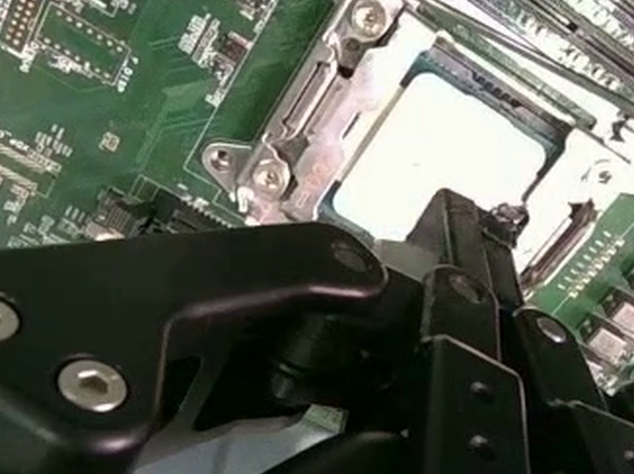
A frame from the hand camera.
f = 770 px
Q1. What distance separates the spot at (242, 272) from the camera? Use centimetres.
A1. Roughly 9.7 centimetres.

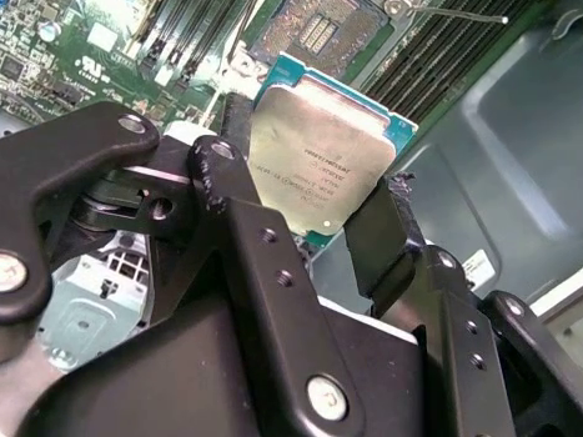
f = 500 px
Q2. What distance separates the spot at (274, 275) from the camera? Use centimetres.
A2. Roughly 7.7 centimetres.

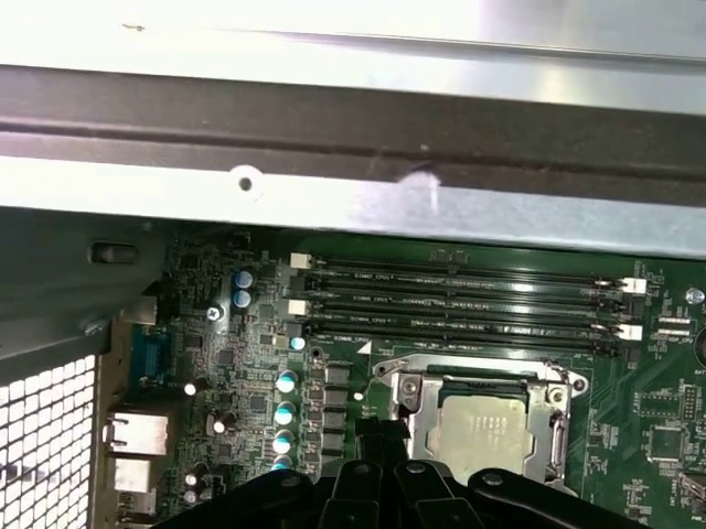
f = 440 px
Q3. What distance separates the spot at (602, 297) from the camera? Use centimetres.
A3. Roughly 20.2 centimetres.

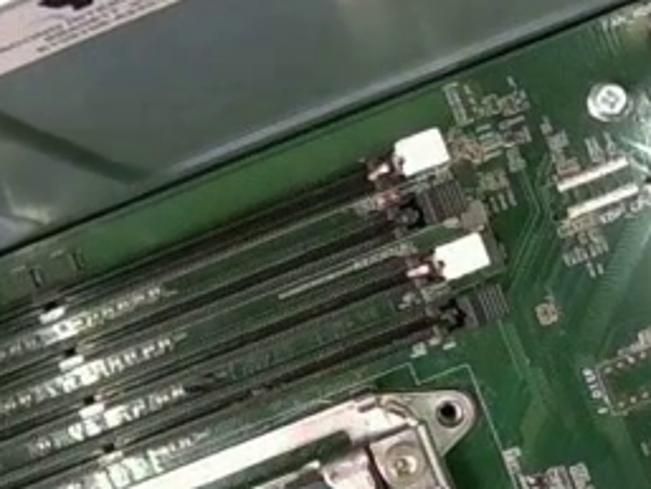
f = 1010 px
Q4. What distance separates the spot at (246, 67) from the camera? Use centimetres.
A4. Roughly 14.1 centimetres.

